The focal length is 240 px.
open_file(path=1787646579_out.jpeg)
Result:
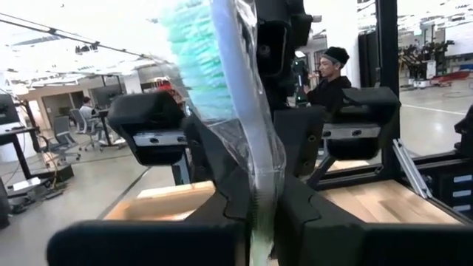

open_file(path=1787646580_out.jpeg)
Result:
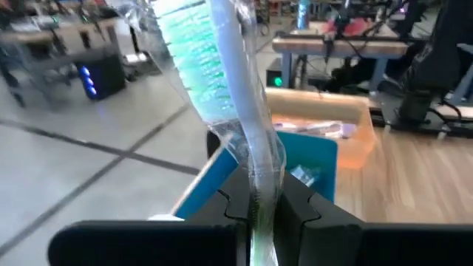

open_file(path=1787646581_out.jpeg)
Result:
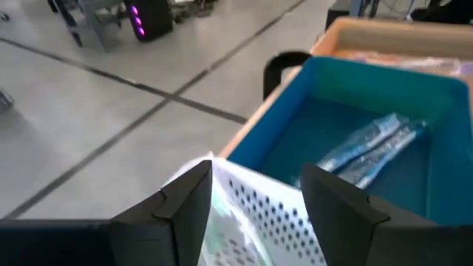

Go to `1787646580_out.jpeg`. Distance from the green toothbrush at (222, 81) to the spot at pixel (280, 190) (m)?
0.04 metres
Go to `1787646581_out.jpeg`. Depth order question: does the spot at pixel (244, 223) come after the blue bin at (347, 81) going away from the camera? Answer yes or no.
no
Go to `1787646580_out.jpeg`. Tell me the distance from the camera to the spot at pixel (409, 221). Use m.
0.35 metres
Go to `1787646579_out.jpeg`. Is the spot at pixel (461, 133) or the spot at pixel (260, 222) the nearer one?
the spot at pixel (260, 222)
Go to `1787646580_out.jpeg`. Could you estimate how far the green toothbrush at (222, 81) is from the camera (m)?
0.07 metres
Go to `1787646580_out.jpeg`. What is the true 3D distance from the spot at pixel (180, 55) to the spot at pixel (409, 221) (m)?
0.42 metres
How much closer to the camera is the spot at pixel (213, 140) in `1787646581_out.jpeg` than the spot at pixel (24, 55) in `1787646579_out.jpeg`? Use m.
2.70 metres
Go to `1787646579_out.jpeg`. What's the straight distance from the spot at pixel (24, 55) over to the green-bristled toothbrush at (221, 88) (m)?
5.91 metres
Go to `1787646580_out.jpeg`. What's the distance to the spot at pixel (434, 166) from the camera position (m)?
0.45 metres
